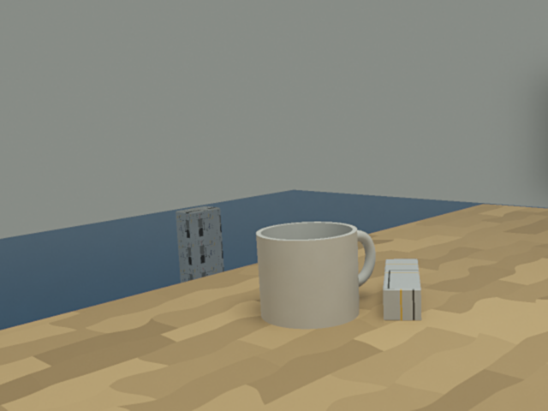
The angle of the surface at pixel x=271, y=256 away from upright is 0 degrees.
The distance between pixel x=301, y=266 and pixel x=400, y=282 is 92 millimetres.
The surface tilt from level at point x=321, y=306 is 90 degrees.
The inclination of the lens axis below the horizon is 8 degrees.
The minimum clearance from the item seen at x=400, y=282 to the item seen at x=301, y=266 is 10 millimetres.
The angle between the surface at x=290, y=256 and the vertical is 0 degrees.
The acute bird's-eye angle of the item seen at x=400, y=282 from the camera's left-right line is 79 degrees.
